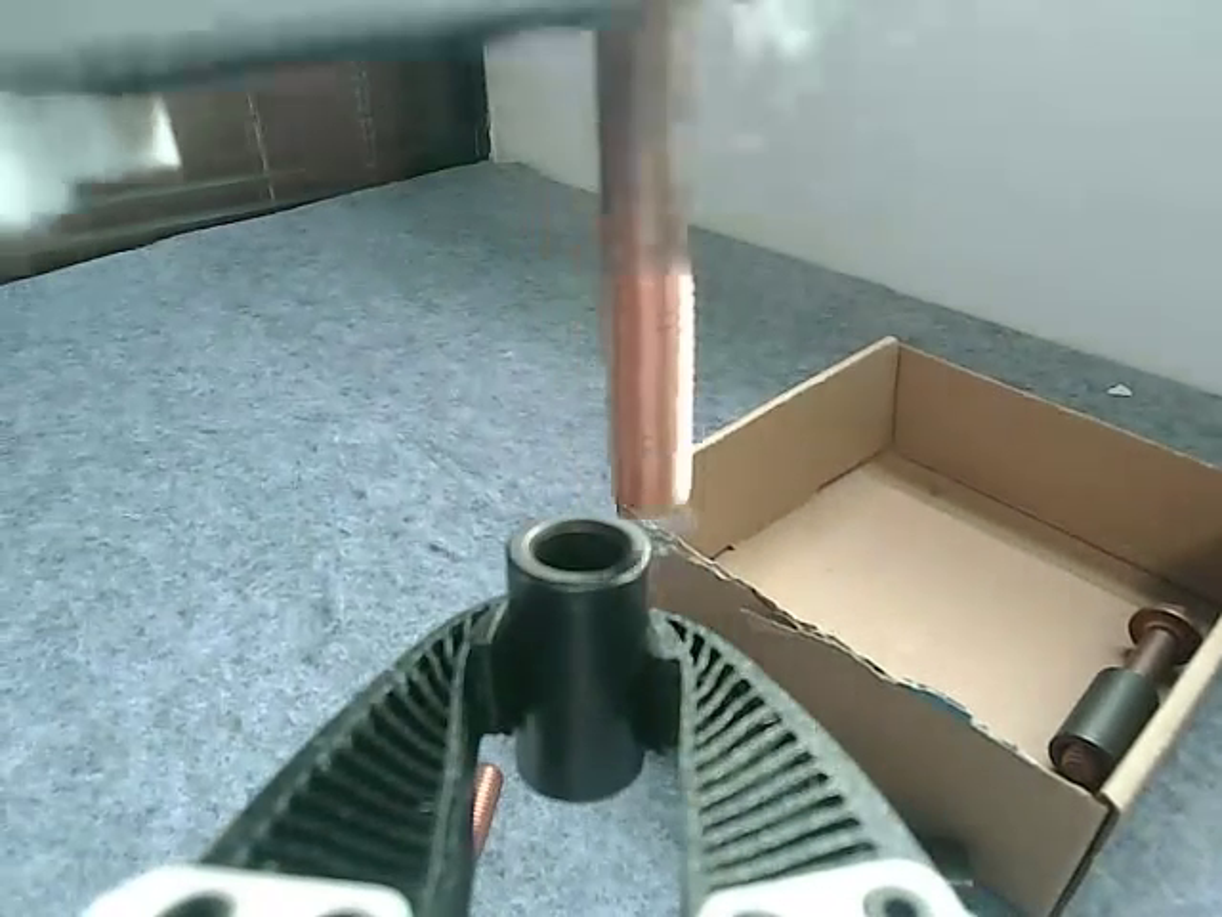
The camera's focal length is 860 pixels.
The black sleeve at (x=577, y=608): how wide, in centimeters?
1.9 cm
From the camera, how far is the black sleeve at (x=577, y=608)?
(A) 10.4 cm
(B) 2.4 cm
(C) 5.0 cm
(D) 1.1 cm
(A)
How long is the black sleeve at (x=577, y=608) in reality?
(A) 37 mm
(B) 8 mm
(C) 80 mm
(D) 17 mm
(A)
